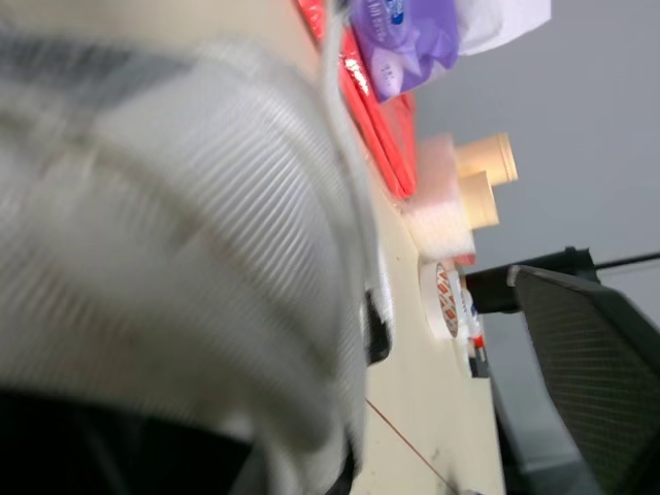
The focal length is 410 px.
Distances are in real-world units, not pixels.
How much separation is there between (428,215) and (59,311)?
353 mm

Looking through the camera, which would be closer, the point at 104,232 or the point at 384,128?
the point at 104,232

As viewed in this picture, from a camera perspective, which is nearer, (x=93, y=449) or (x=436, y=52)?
(x=93, y=449)

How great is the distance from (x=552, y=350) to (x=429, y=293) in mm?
291

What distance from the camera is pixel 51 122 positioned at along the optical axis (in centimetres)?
7.7

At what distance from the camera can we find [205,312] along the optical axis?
7.5 cm

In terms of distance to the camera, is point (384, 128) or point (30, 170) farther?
point (384, 128)

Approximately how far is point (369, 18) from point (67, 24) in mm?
204

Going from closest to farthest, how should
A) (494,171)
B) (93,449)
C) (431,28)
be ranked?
(93,449), (431,28), (494,171)

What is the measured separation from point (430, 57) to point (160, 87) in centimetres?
26.0

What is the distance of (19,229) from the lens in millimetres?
66

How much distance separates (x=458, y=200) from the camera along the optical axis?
376 mm

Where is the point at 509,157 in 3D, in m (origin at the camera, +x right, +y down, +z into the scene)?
(0.187, -0.095, 0.424)

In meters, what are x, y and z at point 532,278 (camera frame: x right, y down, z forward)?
(0.046, 0.007, 0.092)

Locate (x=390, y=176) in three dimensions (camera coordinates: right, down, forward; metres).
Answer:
(0.048, -0.059, 0.336)

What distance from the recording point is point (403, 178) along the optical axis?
34.2cm

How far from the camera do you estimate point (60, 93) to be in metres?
0.081

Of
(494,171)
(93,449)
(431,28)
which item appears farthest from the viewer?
(494,171)

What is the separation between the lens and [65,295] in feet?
0.210

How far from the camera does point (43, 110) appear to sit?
7.8 cm

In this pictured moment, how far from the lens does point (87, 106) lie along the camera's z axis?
0.266ft

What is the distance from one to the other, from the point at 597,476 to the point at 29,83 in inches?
5.07

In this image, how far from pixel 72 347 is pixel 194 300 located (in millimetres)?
20
